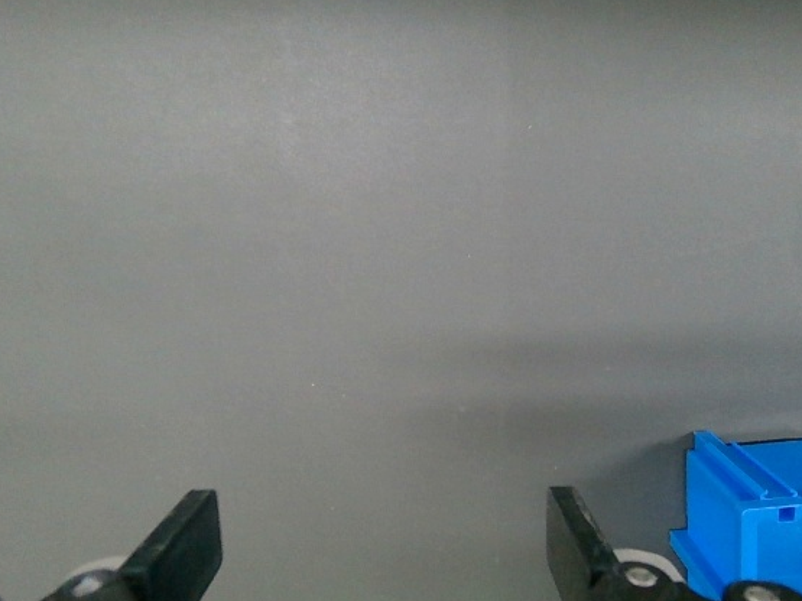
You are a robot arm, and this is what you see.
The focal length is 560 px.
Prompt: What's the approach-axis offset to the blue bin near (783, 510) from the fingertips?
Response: 278 millimeters

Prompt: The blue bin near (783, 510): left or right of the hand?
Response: right

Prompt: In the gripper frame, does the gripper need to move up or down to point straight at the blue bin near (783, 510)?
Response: down

